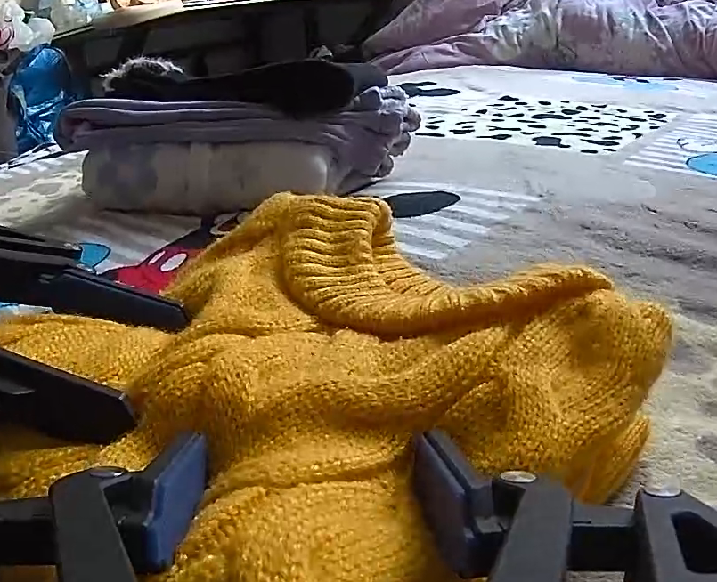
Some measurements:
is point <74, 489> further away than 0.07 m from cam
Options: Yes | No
Yes
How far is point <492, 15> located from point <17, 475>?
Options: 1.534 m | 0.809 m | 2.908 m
1.534 m
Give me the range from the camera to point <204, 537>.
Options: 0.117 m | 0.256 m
0.117 m
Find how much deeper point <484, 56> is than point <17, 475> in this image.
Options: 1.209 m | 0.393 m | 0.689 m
1.209 m
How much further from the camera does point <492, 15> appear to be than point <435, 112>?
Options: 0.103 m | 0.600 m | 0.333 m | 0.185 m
0.600 m
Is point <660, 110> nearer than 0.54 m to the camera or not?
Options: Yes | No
No
